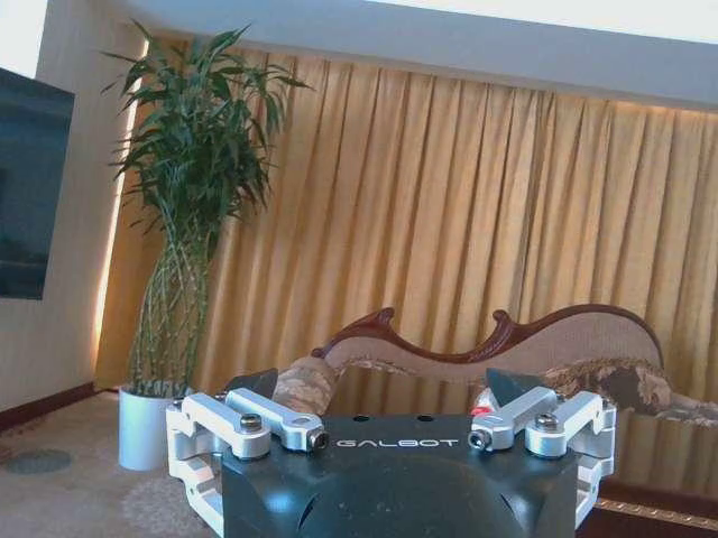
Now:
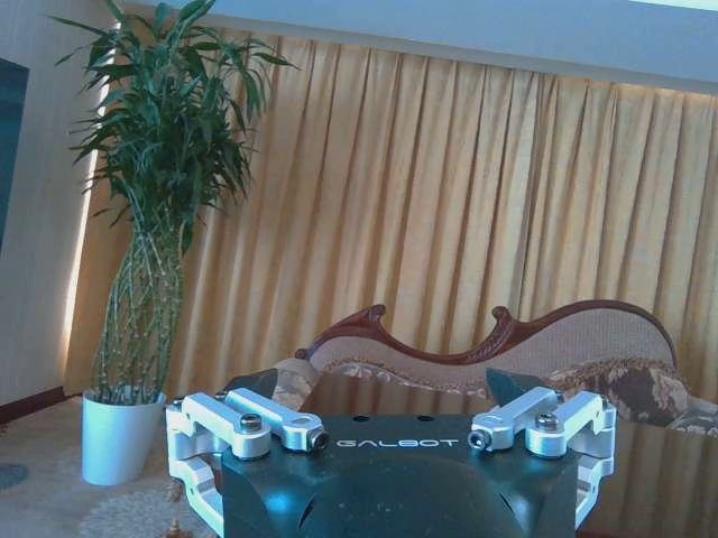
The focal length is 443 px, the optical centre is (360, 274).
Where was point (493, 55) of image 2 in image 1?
[495, 75]
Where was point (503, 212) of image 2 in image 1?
[504, 221]
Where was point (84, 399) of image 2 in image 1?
[121, 392]
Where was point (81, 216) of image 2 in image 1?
[113, 226]
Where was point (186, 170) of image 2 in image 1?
[214, 184]
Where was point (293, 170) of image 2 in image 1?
[308, 182]
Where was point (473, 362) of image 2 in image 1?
[475, 361]
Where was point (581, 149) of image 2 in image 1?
[578, 162]
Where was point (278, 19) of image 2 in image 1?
[296, 43]
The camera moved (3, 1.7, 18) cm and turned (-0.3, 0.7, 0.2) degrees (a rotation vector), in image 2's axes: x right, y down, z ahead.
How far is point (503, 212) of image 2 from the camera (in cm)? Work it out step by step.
Match in image 1: (504, 221)
Lens distortion: small
Corrected for the turn = (504, 221) rotated by (0.3, -0.7, -0.2) degrees = (498, 218)
Parallax in y = 218 − 212 = 6 px, too small to triangulate
Estimated depth ≈ 250.4 cm
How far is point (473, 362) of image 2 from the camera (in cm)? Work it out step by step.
Match in image 1: (475, 361)
Lens distortion: small
Corrected for the turn = (475, 361) rotated by (0.3, -0.7, -0.2) degrees = (469, 358)
Parallax in x = 469 − 473 = -4 px, too small to triangulate
Estimated depth ≈ 199.7 cm
